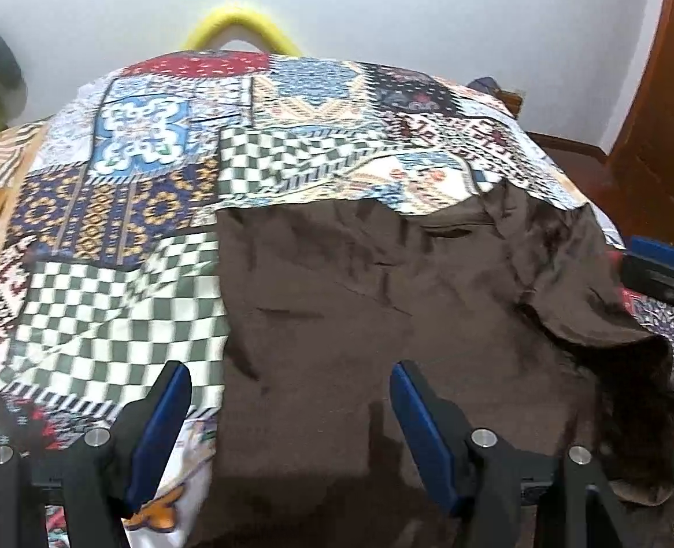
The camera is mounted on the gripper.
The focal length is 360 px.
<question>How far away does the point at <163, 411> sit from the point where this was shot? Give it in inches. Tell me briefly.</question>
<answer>The point at <163, 411> lies at roughly 3.2 inches from the camera.</answer>
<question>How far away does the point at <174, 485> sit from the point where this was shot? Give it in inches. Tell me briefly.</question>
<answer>The point at <174, 485> lies at roughly 5.6 inches from the camera.</answer>
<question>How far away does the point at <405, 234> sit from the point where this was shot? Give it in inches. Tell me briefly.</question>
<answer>The point at <405, 234> lies at roughly 9.0 inches from the camera.</answer>
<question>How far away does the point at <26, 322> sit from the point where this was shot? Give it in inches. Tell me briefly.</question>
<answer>The point at <26, 322> lies at roughly 9.0 inches from the camera.</answer>
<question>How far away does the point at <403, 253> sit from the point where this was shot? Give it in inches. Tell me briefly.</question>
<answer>The point at <403, 253> lies at roughly 8.8 inches from the camera.</answer>
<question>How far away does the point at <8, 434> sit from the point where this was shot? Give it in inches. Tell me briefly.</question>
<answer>The point at <8, 434> lies at roughly 5.5 inches from the camera.</answer>
